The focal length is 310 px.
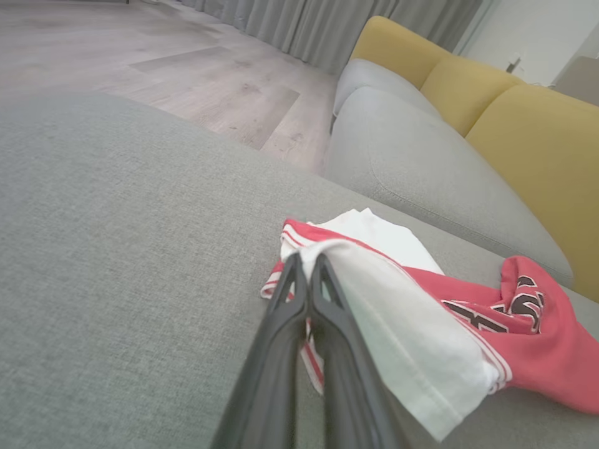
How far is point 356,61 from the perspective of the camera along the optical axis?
89.07 inches

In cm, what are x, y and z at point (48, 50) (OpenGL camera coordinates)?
(-100.7, 69.9, -121.6)

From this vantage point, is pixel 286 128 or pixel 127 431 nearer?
pixel 127 431

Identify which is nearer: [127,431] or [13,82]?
[127,431]

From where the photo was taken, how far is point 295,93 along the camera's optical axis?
213.6 cm

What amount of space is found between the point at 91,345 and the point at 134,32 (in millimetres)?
2237

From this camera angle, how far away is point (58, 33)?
54.50 inches

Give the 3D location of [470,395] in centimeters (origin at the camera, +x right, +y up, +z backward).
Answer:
(7.9, -7.8, -13.3)

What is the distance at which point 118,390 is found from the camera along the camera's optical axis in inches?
5.49

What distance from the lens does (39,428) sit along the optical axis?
0.119 metres

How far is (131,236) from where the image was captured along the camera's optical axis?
0.681ft

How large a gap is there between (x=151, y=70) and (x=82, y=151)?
58.31 inches

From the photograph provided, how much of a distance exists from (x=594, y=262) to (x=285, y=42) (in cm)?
340.1

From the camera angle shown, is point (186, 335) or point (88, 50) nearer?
point (186, 335)

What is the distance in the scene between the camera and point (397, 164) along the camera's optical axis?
25.82 inches

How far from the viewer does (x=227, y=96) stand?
158.4cm

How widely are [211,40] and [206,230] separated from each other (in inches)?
104.85
